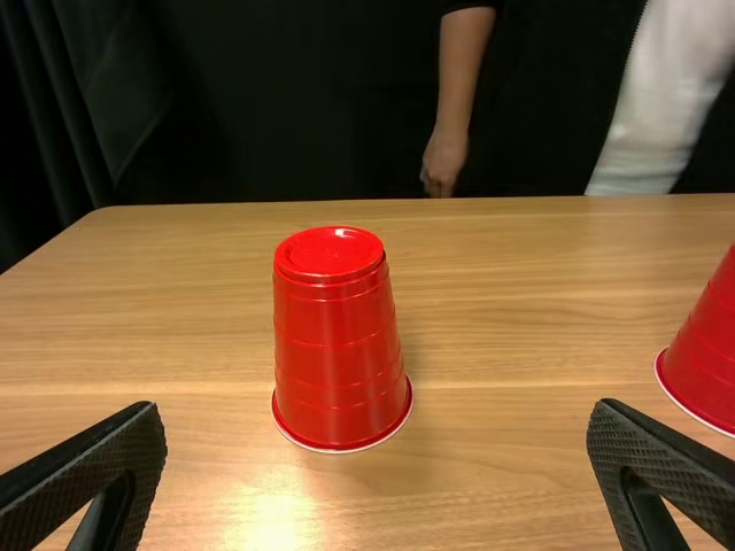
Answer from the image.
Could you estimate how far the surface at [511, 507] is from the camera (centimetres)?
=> 23.5 centimetres.
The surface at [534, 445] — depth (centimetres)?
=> 26.8 centimetres.
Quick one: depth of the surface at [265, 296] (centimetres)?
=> 41.6 centimetres.
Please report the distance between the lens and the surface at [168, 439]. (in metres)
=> 0.279 metres.
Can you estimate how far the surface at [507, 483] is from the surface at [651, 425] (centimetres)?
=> 20.1 centimetres.
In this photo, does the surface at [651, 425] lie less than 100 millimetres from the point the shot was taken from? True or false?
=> True.
